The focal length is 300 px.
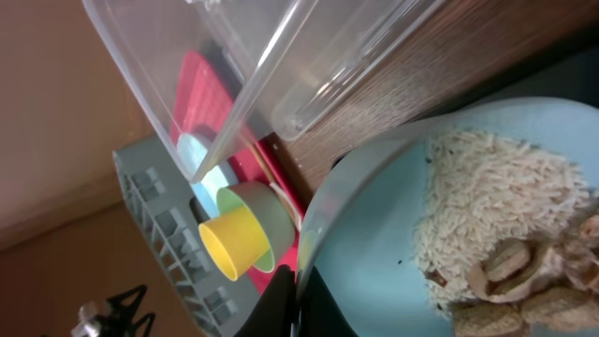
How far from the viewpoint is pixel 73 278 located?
100.2 centimetres

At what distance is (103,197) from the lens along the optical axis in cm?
106.7

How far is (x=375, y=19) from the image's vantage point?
17.8 centimetres

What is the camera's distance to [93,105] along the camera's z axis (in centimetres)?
72.6

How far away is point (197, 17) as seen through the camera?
29.5cm

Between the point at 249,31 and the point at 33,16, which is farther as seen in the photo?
the point at 33,16

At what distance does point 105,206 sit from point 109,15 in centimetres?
102.7

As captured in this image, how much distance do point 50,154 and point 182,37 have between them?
0.750m

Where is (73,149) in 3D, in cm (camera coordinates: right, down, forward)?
(-61.3, -5.0, 82.6)

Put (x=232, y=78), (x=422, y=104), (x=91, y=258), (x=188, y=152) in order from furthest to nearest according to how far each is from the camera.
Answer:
(x=91, y=258), (x=232, y=78), (x=188, y=152), (x=422, y=104)

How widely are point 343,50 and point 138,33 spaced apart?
0.585 feet

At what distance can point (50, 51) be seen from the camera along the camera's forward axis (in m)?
0.539

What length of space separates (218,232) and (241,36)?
19.8cm

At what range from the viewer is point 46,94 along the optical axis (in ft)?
2.031

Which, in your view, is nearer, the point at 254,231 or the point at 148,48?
the point at 148,48

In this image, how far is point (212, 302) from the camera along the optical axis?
1.995 feet

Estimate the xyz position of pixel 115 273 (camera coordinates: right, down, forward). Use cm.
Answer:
(-63.3, 37.2, 105.2)
